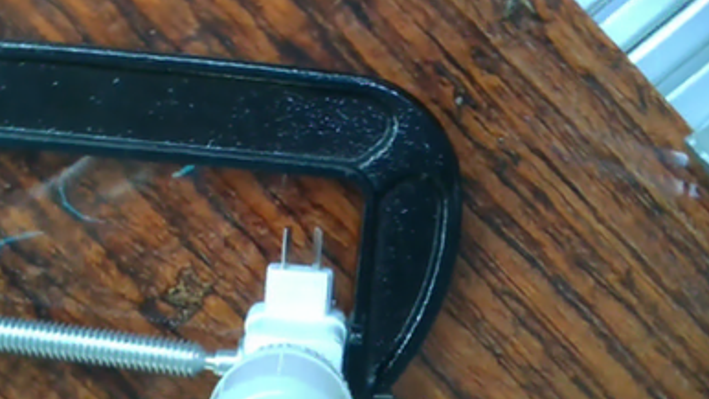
viewer distance to the spot at <472, 269>: 365mm
the spot at <382, 315> distance from the spot at <278, 247>: 54mm
distance from camera to the spot at <621, 120>: 361mm
d(the spot at <472, 269>, the spot at <621, 120>): 88mm
